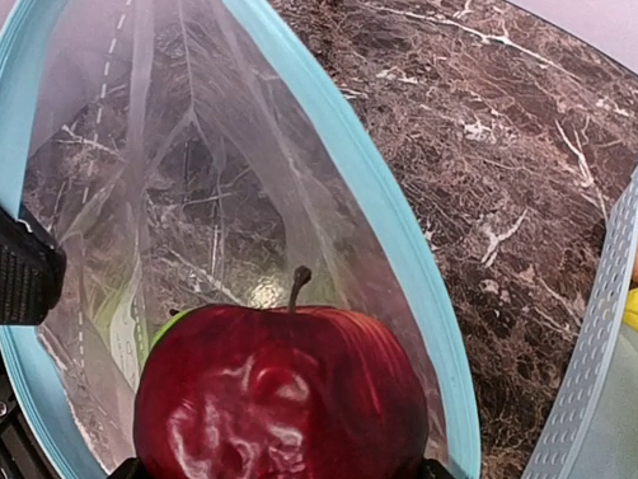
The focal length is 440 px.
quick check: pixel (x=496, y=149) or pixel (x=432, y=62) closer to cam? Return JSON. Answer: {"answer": "pixel (x=496, y=149)"}
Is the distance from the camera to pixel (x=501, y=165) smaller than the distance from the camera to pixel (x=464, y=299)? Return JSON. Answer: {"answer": false}
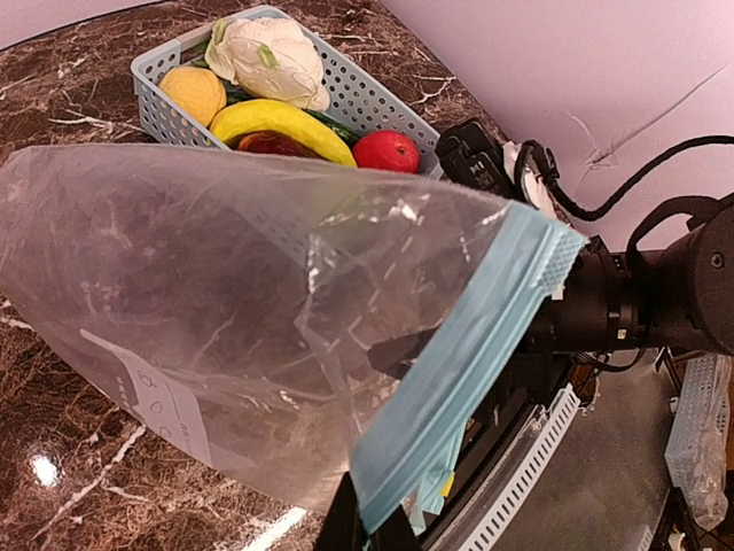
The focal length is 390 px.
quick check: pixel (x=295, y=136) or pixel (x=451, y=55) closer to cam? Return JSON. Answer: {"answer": "pixel (x=295, y=136)"}
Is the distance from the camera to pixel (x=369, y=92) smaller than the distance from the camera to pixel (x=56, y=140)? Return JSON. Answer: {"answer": false}
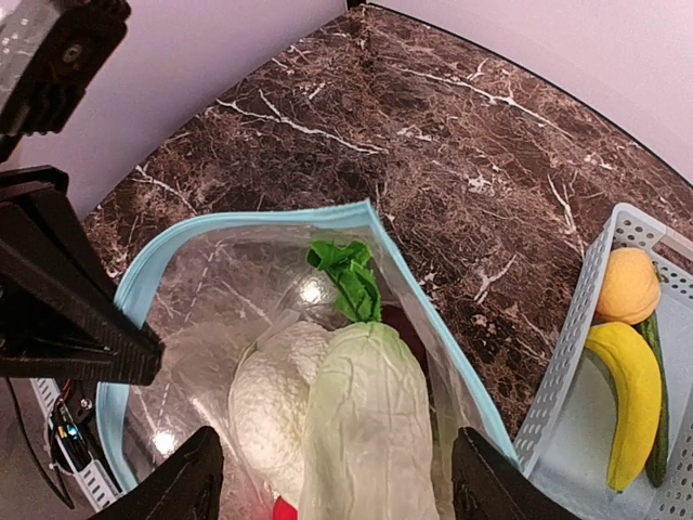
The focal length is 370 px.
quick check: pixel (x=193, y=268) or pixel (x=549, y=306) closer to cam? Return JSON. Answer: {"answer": "pixel (x=549, y=306)"}
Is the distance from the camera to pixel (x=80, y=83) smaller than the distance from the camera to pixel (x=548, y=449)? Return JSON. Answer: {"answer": true}
